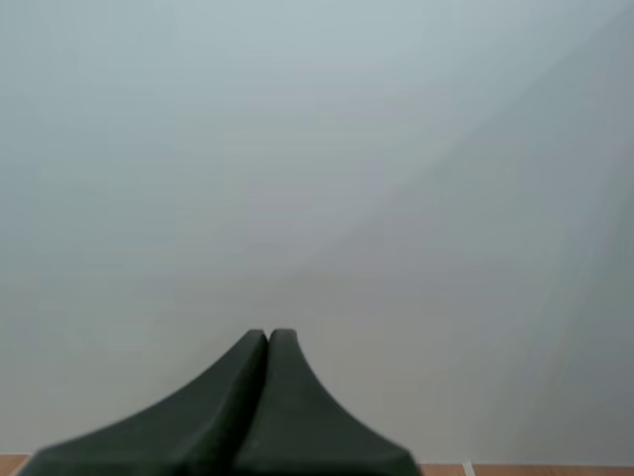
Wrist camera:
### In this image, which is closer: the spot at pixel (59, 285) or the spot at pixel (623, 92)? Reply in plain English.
The spot at pixel (623, 92) is the nearer one.

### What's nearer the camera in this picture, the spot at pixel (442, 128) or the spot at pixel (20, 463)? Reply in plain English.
The spot at pixel (442, 128), it seems.

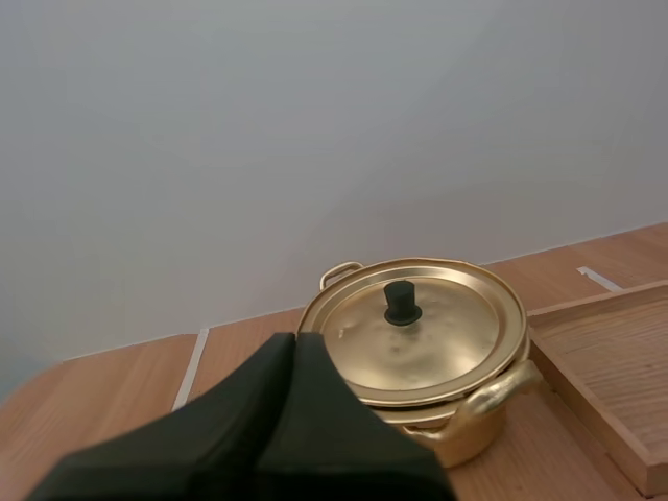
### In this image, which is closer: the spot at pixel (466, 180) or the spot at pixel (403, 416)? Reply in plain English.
The spot at pixel (403, 416) is the nearer one.

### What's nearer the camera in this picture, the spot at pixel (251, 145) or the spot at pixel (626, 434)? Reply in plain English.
The spot at pixel (626, 434), it seems.

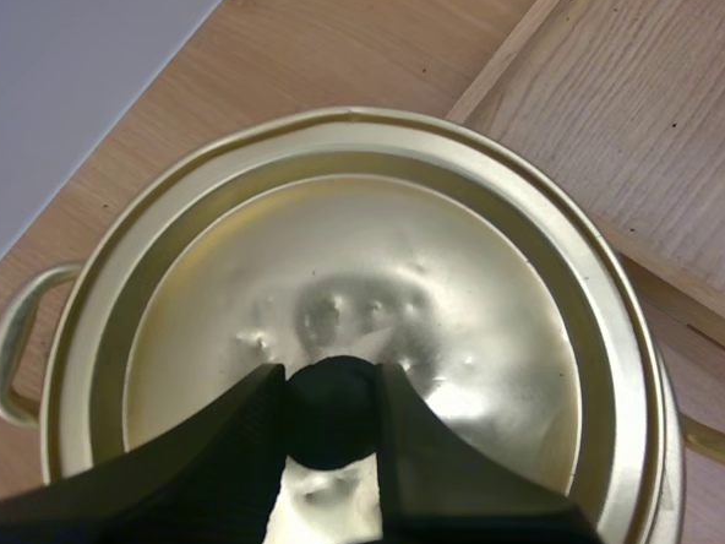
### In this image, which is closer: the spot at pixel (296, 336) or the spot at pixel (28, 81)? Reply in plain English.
The spot at pixel (296, 336) is the nearer one.

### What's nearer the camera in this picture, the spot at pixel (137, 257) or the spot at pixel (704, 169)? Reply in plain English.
The spot at pixel (137, 257), it seems.

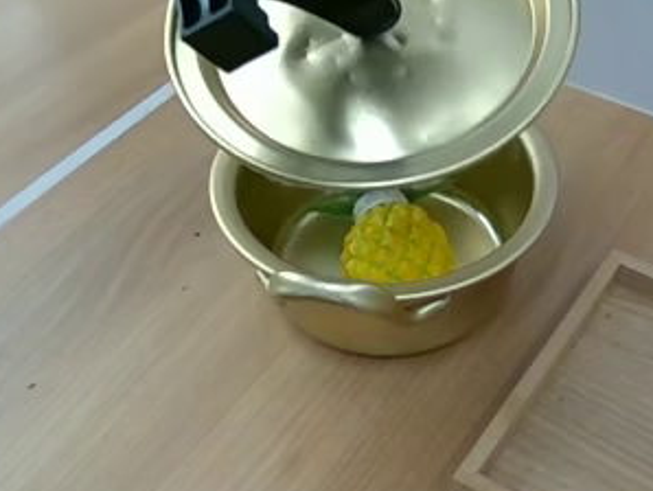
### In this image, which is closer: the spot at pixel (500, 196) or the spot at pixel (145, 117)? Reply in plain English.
The spot at pixel (500, 196) is the nearer one.

